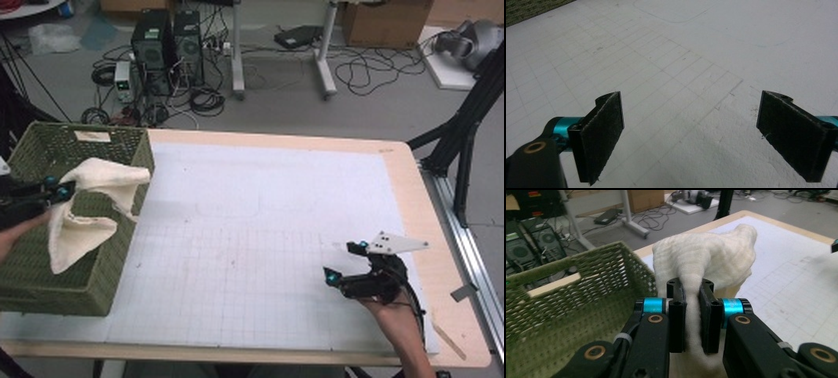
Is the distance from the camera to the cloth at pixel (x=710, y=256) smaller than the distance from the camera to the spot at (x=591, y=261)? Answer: yes
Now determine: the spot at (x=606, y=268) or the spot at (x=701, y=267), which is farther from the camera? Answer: the spot at (x=606, y=268)
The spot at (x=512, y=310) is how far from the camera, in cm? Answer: approximately 26.9 cm
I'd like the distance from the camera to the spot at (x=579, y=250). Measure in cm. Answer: approximately 163.1 cm
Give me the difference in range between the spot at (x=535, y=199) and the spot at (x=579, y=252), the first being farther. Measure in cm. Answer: approximately 33.9 cm
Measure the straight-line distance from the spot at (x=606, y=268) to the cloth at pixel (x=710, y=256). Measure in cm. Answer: approximately 25.3 cm
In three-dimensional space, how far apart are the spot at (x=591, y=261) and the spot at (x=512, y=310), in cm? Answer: approximately 14.1 cm
